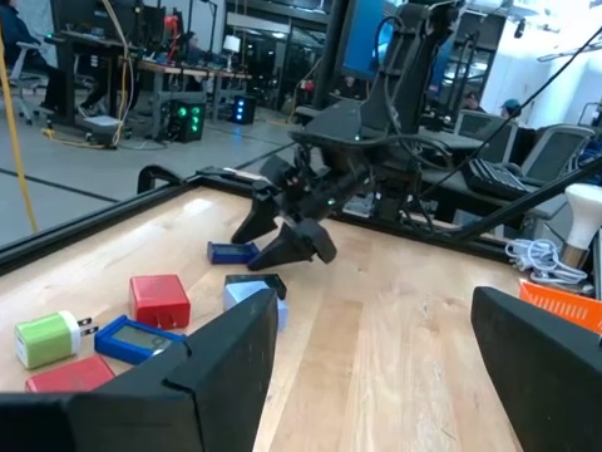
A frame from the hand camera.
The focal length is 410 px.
Question: Please determine whether the spot at (262, 322) is closer to the camera than the spot at (164, 132).
Answer: Yes

Question: I'm wondering how far the spot at (164, 132) is from the spot at (149, 131).
Answer: The 3D distance between the spot at (149, 131) and the spot at (164, 132) comes to 0.221 m.

Question: distance the spot at (262, 322) and the spot at (582, 172)
Answer: The actual distance between the spot at (262, 322) and the spot at (582, 172) is close to 0.751 m.

